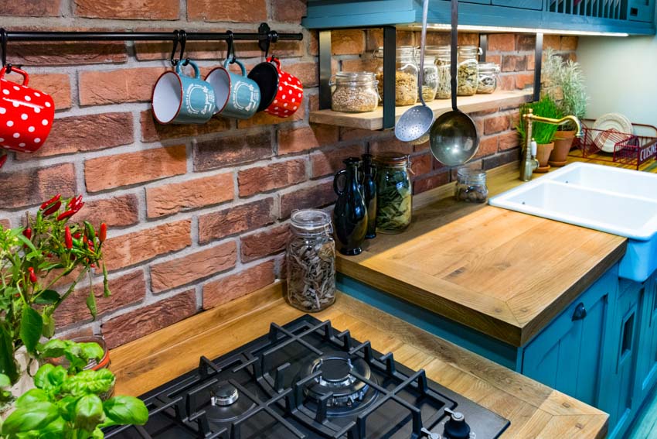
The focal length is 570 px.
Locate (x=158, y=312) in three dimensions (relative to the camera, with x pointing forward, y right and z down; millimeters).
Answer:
(1186, -357, 195)

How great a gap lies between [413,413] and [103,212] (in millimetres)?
662

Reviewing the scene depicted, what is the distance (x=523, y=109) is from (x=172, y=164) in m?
1.61

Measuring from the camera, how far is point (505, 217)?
5.61ft

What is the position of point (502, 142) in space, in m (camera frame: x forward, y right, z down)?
(2.23, 0.69, -0.30)

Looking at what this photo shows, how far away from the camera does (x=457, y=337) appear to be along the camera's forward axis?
1205 mm

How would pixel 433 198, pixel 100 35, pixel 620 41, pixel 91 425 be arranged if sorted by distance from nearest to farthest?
pixel 91 425
pixel 100 35
pixel 433 198
pixel 620 41

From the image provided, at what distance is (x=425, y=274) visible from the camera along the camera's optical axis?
1.31 m

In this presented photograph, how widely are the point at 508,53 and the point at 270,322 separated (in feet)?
4.82

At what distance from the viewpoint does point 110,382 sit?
0.51m

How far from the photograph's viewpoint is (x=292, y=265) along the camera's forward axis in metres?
1.32

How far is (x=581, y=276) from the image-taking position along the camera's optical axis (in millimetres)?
1298

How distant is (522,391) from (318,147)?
2.46ft

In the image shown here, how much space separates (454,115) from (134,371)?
3.12 ft

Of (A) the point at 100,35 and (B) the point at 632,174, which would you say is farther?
(B) the point at 632,174

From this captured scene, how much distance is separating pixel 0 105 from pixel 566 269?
1.19m

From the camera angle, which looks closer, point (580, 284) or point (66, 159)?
point (66, 159)

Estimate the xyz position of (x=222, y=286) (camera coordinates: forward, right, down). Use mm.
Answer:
(1293, -241, 152)

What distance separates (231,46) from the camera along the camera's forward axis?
117 centimetres

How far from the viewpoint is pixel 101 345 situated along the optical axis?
94 cm

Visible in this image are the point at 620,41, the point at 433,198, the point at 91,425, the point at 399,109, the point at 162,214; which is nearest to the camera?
the point at 91,425

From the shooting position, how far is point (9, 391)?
2.31 feet
